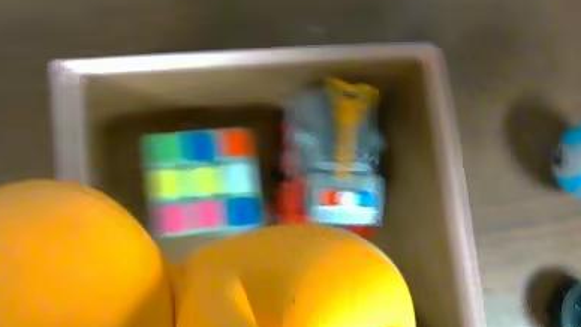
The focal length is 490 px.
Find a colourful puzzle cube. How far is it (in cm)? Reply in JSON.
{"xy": [199, 162], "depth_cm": 26.5}
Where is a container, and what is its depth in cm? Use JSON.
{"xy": [123, 96], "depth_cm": 25.6}
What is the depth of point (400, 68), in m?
0.26
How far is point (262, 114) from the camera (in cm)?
32.7
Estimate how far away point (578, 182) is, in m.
0.34
